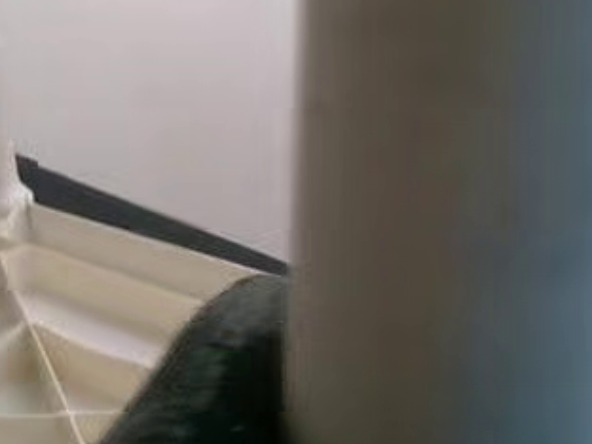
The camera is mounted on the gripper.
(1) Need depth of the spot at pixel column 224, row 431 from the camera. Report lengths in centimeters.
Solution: Roughly 6.5 cm
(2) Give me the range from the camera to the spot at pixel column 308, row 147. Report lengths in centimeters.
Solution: Roughly 6.0 cm
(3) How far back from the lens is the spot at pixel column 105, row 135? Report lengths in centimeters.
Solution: Roughly 83.6 cm
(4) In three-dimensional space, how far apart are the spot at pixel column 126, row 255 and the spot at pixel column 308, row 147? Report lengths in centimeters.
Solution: Roughly 45.9 cm
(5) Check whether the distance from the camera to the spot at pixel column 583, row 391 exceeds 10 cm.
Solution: No
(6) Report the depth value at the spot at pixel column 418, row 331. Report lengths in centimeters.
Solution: Roughly 5.5 cm
